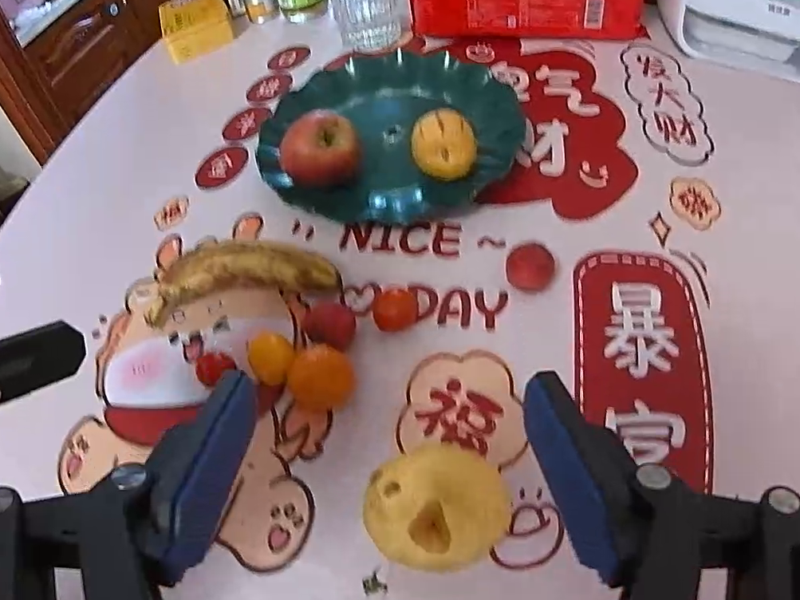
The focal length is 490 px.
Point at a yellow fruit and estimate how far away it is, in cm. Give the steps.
Position in the image: (443, 141)
Endpoints: (443, 108), (443, 179)
Span in the image = 179 - 108 = 71 px
Actual span: about 5.5 cm
Depth = focal length * actual span / span in the image = 490 * 5.5 / 71 = 38.0 cm
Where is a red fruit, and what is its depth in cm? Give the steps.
Position in the image: (332, 325)
Endpoints: (306, 315), (355, 331)
Span in the image = sqrt((355 - 306)^2 + (331 - 315)^2) = 52 px
Actual span: about 3.2 cm
Depth = focal length * actual span / span in the image = 490 * 3.2 / 52 = 30.2 cm
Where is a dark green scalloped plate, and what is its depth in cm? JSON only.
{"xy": [385, 91], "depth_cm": 47.9}
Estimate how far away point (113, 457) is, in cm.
28.4
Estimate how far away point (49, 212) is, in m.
0.466
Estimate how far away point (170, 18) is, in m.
0.640
